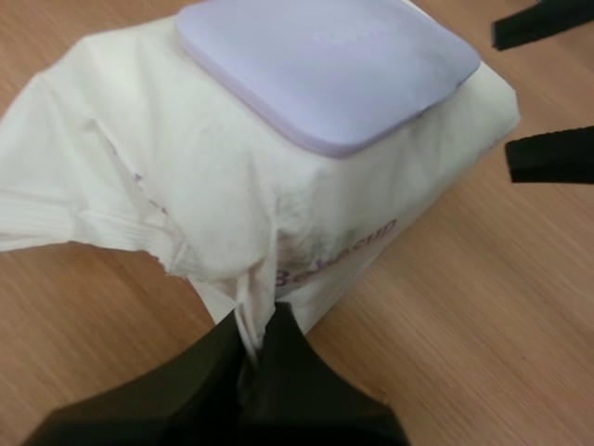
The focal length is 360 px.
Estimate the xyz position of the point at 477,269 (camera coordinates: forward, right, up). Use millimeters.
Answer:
(200, 97, -26)

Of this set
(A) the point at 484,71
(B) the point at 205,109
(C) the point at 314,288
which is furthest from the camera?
(A) the point at 484,71

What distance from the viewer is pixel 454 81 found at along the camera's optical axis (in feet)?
0.402

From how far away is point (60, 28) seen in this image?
18.6cm

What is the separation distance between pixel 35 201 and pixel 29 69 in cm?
10.7

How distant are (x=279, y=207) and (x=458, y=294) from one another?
0.454 ft

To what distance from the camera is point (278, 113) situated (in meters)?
0.090

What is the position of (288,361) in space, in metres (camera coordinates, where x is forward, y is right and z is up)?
(0.074, -0.003, -0.029)

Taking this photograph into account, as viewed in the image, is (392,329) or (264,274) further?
(392,329)

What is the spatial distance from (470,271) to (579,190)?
149mm

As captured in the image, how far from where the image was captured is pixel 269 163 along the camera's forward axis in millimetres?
89

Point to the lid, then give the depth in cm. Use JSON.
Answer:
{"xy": [325, 64], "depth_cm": 10.4}

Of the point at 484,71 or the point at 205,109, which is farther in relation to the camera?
the point at 484,71

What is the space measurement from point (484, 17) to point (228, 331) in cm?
41.6

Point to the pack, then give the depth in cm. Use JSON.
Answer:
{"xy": [232, 187], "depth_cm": 8.7}

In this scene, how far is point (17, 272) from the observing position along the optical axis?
0.421 feet

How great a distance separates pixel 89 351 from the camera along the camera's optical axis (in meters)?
0.124

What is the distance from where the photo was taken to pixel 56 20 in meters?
0.187

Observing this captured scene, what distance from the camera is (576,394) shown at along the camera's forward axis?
182 millimetres
